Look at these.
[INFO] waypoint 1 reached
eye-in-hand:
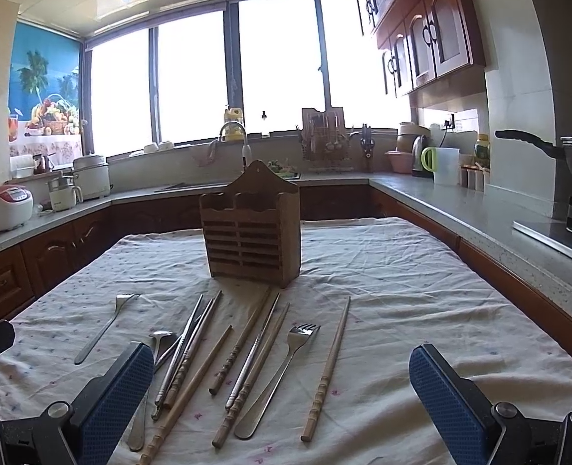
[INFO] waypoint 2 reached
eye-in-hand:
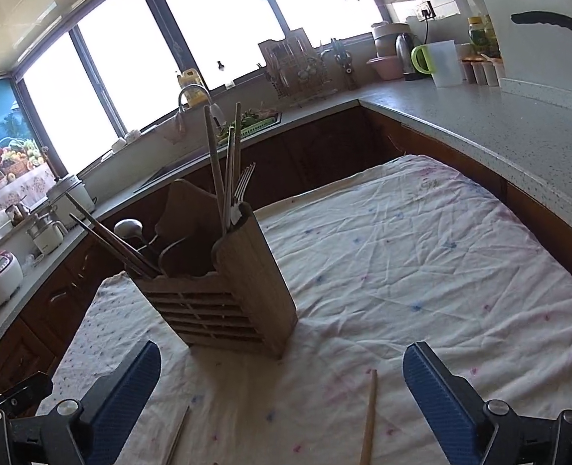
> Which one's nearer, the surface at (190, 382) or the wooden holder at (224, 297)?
Out of the surface at (190, 382) and the wooden holder at (224, 297), closest to the camera is the wooden holder at (224, 297).
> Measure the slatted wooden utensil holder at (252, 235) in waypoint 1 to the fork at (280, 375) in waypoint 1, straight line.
Straight-line distance, the slatted wooden utensil holder at (252, 235) in waypoint 1 to the fork at (280, 375) in waypoint 1: 232 millimeters.
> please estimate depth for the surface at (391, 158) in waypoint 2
In camera coordinates, the surface at (391, 158) in waypoint 2 has a depth of 1023 millimeters.
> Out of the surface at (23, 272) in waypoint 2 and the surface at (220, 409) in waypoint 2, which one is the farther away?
Of the surface at (23, 272) in waypoint 2 and the surface at (220, 409) in waypoint 2, the more remote from the camera is the surface at (23, 272) in waypoint 2.
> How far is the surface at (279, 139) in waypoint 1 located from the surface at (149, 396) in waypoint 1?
The surface at (279, 139) in waypoint 1 and the surface at (149, 396) in waypoint 1 sit about 1882 millimeters from each other.
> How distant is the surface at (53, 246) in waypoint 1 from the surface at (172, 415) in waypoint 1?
The surface at (172, 415) in waypoint 1 and the surface at (53, 246) in waypoint 1 sit about 1286 millimeters from each other.
